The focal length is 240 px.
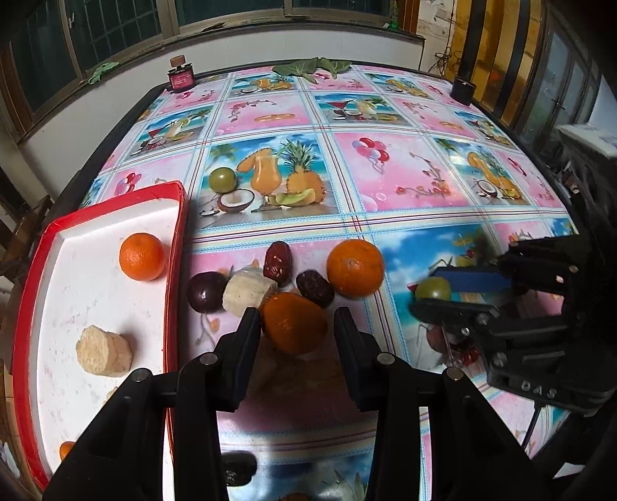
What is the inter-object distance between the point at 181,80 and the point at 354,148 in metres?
0.440

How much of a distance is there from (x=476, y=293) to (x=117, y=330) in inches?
10.98

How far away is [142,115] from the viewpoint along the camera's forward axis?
357 millimetres

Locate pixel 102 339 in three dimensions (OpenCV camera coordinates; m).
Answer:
(-0.114, 0.051, 0.098)

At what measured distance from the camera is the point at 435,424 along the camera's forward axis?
2.03 inches

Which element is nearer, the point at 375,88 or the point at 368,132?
the point at 368,132

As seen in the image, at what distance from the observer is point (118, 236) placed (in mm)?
181

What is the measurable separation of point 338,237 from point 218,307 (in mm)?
100

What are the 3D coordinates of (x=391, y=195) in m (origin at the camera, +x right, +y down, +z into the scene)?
(0.087, -0.052, 0.201)

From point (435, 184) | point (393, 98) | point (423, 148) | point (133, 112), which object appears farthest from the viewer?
point (133, 112)

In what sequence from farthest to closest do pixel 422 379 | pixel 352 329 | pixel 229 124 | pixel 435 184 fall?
pixel 229 124 → pixel 435 184 → pixel 352 329 → pixel 422 379

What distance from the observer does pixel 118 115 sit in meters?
0.926

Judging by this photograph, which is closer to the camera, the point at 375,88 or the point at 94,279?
the point at 94,279

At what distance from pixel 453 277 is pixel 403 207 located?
0.082m

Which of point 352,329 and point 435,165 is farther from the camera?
point 435,165

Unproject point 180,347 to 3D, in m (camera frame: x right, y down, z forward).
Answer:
(-0.077, 0.063, 0.135)

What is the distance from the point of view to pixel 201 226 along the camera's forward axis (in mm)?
188

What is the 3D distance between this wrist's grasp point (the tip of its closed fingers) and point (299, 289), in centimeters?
1.9

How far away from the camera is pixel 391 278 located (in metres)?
0.159

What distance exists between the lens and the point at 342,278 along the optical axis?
5.31 inches

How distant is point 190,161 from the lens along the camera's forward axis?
0.240 metres

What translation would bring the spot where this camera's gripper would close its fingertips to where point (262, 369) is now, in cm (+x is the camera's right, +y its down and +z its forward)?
(-1.9, 3.0, -1.0)

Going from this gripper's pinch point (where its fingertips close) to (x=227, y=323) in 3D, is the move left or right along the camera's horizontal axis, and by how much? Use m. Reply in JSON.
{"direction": "left", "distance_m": 0.044}

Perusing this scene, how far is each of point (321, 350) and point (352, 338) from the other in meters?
0.049

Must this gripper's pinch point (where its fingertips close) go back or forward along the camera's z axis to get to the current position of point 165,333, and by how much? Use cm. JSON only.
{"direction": "back", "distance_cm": 2.1}

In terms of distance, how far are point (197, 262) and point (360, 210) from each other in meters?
0.137

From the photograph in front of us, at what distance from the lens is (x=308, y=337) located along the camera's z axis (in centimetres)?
11.2
